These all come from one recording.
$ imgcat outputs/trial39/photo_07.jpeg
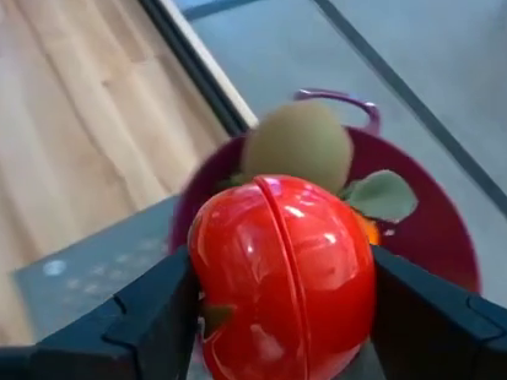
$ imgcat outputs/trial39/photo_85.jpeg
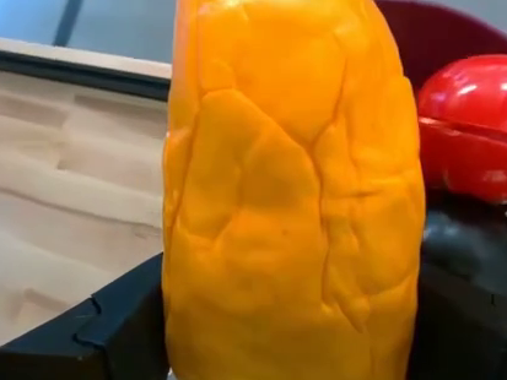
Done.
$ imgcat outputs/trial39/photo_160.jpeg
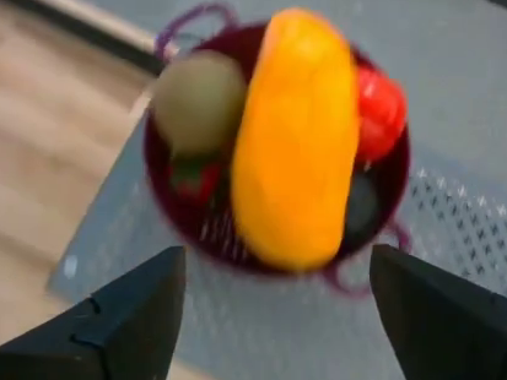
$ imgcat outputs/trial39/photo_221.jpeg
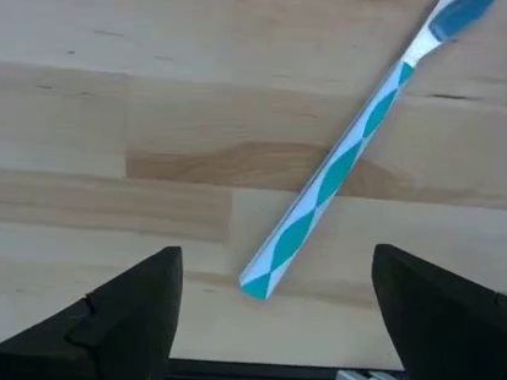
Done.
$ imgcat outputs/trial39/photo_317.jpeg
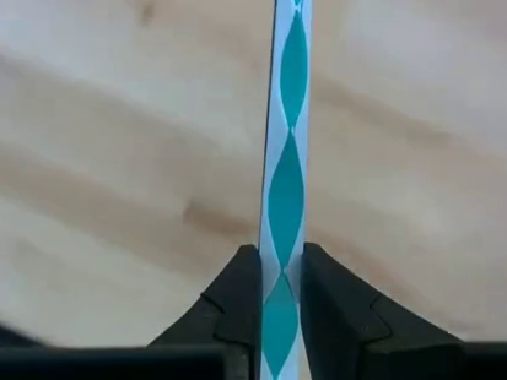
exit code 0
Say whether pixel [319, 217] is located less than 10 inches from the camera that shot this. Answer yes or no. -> yes
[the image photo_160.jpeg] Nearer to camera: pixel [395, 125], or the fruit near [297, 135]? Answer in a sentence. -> The nearer one is the fruit near [297, 135].
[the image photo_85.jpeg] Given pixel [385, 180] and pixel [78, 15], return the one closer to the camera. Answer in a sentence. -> That's pixel [385, 180].
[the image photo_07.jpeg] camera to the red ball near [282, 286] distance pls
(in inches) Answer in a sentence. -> Its depth is about 3.3 inches.
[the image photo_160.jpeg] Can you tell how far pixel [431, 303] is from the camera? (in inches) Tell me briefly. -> Looks like 3.1 inches.
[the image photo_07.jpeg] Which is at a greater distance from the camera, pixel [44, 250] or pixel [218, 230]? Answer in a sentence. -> Pixel [44, 250] is farther.
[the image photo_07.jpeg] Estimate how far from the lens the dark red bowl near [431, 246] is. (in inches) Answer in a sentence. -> It's about 8.6 inches away.
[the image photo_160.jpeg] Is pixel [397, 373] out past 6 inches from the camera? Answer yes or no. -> yes
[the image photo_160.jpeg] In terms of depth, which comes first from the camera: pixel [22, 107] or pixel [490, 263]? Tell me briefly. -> pixel [490, 263]
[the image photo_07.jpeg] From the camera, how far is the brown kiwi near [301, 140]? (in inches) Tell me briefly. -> Around 6.8 inches.
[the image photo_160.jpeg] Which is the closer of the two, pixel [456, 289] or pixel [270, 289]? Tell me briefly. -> Pixel [456, 289].
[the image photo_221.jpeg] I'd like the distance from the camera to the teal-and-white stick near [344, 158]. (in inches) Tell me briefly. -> Somewhere near 6.7 inches.
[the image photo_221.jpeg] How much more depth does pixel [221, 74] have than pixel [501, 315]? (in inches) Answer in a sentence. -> That's about 3.8 inches.
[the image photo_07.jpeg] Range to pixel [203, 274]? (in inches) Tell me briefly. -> Around 3.6 inches.
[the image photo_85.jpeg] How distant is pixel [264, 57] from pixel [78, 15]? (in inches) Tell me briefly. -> Approximately 70.3 inches.
